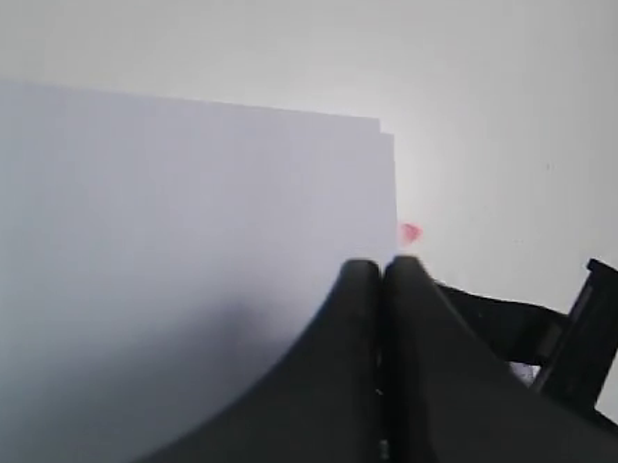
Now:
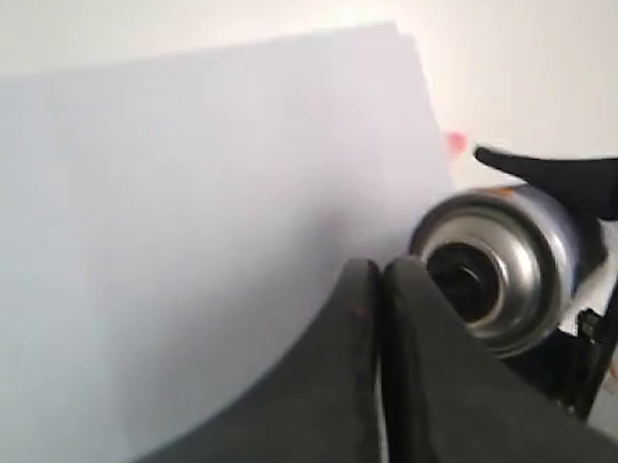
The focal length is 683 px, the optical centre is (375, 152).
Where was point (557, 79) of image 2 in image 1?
[519, 208]
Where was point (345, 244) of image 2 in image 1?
[286, 298]
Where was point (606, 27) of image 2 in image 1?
[576, 174]
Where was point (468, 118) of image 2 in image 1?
[426, 219]
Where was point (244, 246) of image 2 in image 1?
[195, 274]
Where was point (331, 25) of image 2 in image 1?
[322, 110]
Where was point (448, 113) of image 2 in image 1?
[409, 210]
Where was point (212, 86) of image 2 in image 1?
[205, 133]
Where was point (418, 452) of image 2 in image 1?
on the gripper
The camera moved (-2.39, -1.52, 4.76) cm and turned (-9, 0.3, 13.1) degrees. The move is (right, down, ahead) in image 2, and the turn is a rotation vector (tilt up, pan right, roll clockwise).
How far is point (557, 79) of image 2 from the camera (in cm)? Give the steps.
Match in image 1: (519, 208)
Lens distortion: small
With the camera's turn undone = (519, 208) rotated by (9, -0.3, -13.1) degrees = (512, 68)
Shift in x = 512 - 557 = -45 px
Pixels from centre = 512 - 375 = 137 px
Depth = (focal length × move right - pixels from centre × move ahead) / shift = (683 × (-2.39) - 137 × 4.76) / (-45) = (-1632.37 - 652.12) / (-45) = -2284.49 / (-45) = 50.8 cm
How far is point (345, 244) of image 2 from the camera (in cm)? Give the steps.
Match in image 1: (286, 298)
Lens distortion: small
With the camera's turn undone = (286, 298) rotated by (9, -0.3, -13.1) degrees = (307, 206)
Shift in x = 307 - 345 = -38 px
Pixels from centre = 307 - 375 = -68 px
Depth = (focal length × move right - pixels from centre × move ahead) / shift = (683 × (-2.39) - (-68) × 4.76) / (-38) = (-1632.37 - (-323.68)) / (-38) = -1308.69 / (-38) = 34.4 cm
